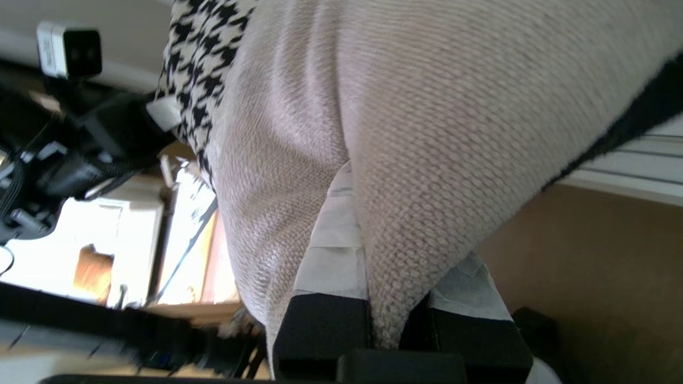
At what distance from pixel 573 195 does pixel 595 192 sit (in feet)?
0.128

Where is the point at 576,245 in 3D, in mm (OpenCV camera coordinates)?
(457, 103, 694)

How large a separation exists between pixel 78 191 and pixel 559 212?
0.794 metres

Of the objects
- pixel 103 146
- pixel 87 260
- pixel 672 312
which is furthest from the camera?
pixel 87 260

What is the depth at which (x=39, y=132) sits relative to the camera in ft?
1.139

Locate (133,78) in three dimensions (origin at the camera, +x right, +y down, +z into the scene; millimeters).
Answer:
(-281, -153, 493)

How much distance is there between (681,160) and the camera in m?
0.531

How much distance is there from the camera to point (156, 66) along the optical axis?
1.659ft

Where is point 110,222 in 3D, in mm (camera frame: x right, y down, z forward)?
(-1631, 217, 2578)

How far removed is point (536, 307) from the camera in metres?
0.735

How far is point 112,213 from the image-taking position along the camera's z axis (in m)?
2.575

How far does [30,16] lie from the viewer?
0.425 meters

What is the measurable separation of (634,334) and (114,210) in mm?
2887

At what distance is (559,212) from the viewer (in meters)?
0.725

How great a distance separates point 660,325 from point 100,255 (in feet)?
9.829

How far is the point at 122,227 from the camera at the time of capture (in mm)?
2606

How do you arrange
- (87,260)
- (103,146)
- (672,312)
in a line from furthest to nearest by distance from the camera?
(87,260), (672,312), (103,146)

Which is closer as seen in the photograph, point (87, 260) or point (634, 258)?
point (634, 258)

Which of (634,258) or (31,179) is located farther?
(634,258)

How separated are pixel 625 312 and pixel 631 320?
0.044ft

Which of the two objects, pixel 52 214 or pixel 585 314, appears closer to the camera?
pixel 52 214

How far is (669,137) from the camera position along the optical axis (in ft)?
1.774

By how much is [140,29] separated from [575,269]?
833mm
